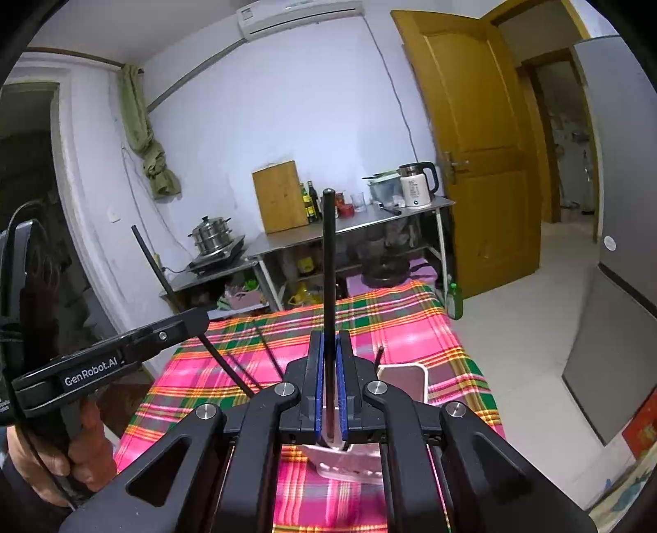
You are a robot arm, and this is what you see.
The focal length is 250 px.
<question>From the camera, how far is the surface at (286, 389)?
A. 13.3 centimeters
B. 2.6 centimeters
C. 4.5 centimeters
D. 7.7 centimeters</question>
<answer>D</answer>
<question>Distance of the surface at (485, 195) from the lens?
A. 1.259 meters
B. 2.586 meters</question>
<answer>A</answer>
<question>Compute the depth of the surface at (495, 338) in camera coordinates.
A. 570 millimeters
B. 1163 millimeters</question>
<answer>B</answer>
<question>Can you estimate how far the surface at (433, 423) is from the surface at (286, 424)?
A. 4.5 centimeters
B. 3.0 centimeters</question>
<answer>A</answer>
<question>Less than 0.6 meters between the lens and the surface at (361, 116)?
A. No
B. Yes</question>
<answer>A</answer>
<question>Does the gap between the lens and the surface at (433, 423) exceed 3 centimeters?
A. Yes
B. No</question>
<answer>A</answer>
